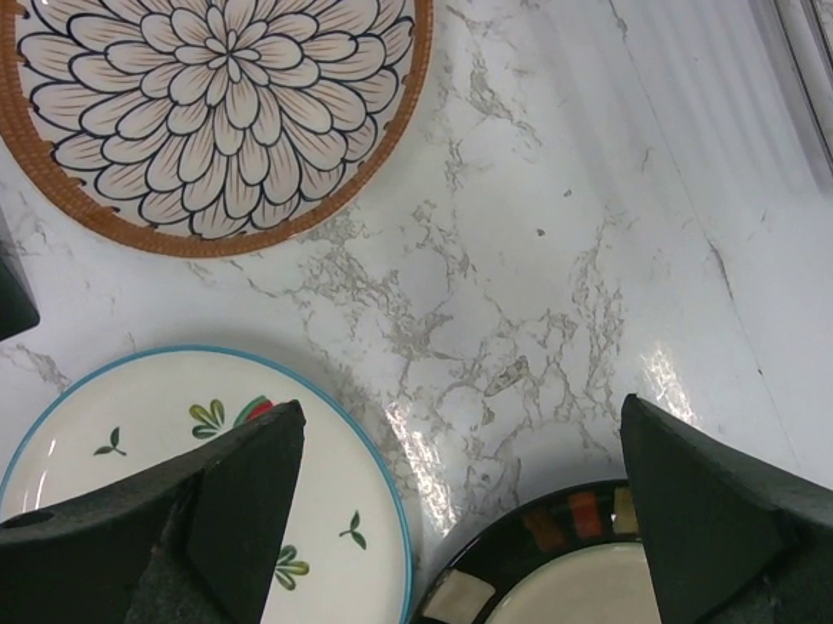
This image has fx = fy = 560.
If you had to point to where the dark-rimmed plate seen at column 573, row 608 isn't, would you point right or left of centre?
Left

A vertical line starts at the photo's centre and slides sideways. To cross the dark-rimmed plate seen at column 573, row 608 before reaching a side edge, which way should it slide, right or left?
Right

